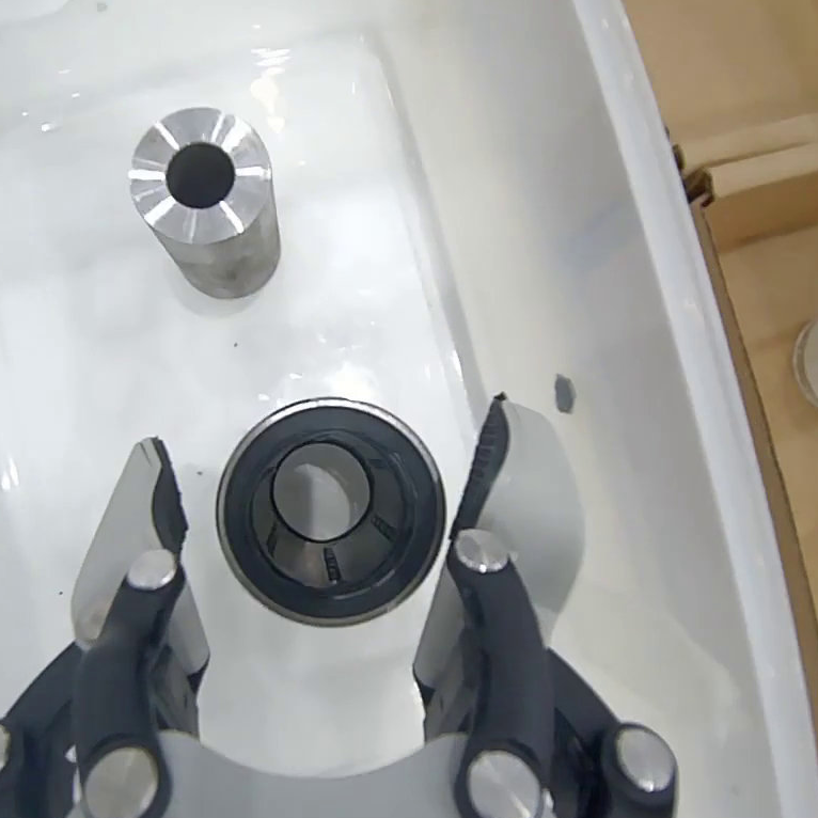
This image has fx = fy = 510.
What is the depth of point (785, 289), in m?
0.19
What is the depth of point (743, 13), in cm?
19.1
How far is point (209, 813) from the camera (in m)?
0.06
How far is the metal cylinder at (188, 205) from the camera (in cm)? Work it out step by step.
True size ≈ 3.5 cm
Endpoints: (139, 211), (273, 195)
Size in the image = sqrt((273 - 139)^2 + (211 - 195)^2) = 135 px
Distance from the camera = focal length * true size / size in the image = 510 * 3.5 / 135 = 13.2 cm
